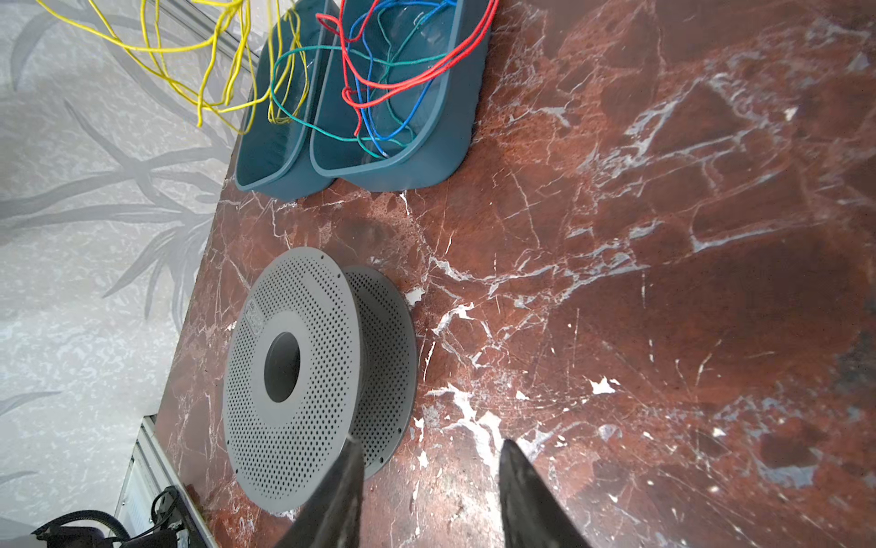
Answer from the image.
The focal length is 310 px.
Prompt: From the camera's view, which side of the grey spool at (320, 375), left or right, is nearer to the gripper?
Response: right

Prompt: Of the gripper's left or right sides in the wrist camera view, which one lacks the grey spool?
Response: right

